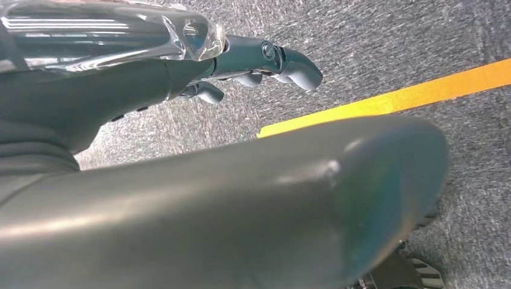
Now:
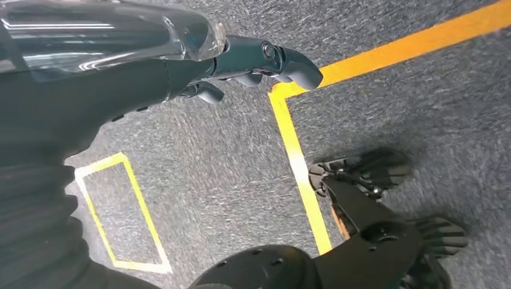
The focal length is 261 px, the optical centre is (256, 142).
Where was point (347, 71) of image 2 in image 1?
[347, 116]
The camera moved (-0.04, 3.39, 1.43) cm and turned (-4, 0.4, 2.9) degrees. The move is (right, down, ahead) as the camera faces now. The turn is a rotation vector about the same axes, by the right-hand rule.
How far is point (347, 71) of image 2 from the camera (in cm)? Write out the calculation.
Match in image 1: (347, 116)
Lens distortion: small
With the camera's turn undone = (347, 116) rotated by (4, -0.4, -2.9) degrees = (344, 93)
Shift in y = 93 - 71 = 22 px
Pixels from centre = 93 - 142 = -49 px
Depth = (focal length × move down - pixels from centre × move ahead) / shift = (261 × 3.39 - (-49) × 1.43) / 22 = (884.79 - (-70.07)) / 22 = 954.86 / 22 = 43.4 cm
